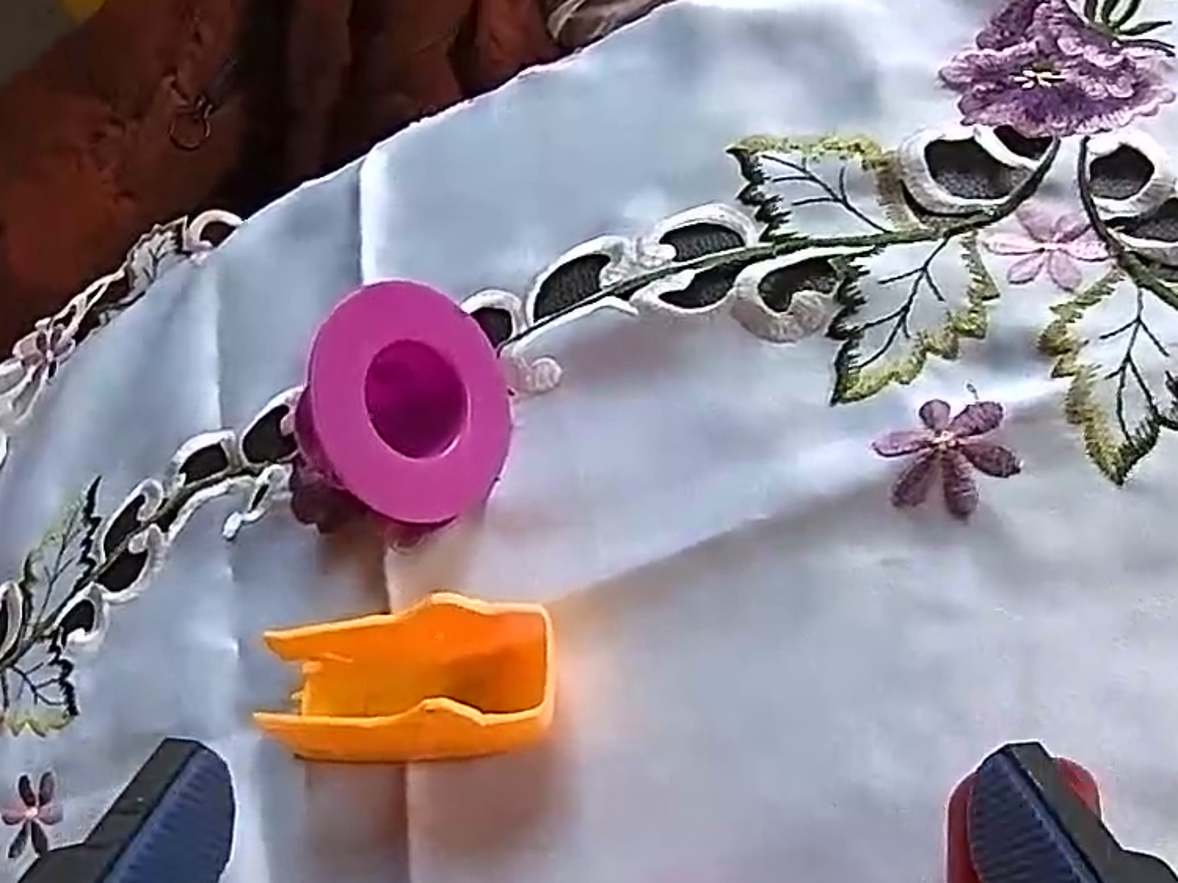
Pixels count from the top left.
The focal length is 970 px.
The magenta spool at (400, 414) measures 0.055 m across.
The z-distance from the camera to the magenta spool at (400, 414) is 0.228 m.
